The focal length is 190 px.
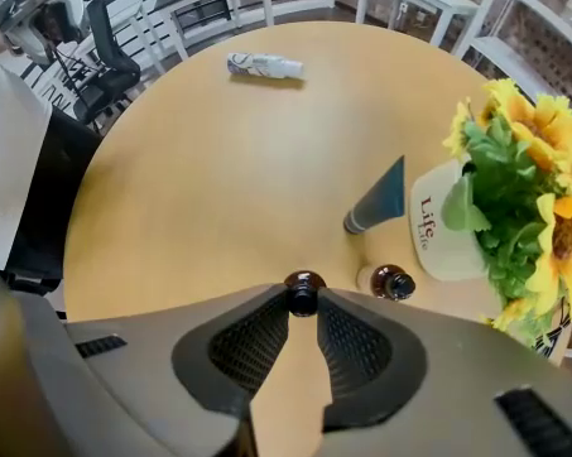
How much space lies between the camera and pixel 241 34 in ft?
1.031

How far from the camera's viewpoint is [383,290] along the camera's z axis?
128 millimetres

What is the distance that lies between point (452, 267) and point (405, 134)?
189 mm

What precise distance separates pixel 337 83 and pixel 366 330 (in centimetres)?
33.1

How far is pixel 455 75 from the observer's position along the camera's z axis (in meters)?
0.230

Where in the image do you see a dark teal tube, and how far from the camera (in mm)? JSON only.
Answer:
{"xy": [378, 198], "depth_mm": 114}

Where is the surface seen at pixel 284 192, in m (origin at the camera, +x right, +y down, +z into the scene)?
(-0.002, -0.041, 0.218)

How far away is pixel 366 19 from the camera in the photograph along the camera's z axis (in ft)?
4.401

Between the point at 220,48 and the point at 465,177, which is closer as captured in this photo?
the point at 465,177

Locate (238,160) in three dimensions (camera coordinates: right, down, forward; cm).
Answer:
(-6.4, -8.6, 23.3)

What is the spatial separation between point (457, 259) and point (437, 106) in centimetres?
27.2

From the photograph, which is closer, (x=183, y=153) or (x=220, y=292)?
(x=220, y=292)

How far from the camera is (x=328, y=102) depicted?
23.9 centimetres

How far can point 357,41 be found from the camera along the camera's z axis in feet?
0.891

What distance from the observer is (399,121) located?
0.220 metres

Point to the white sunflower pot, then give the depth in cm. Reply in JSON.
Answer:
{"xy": [438, 225], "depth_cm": 14.1}

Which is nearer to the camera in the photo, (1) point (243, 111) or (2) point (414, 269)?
(2) point (414, 269)

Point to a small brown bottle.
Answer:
(304, 288)

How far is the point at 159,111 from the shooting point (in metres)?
0.275

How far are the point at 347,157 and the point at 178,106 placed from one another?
11.95 inches
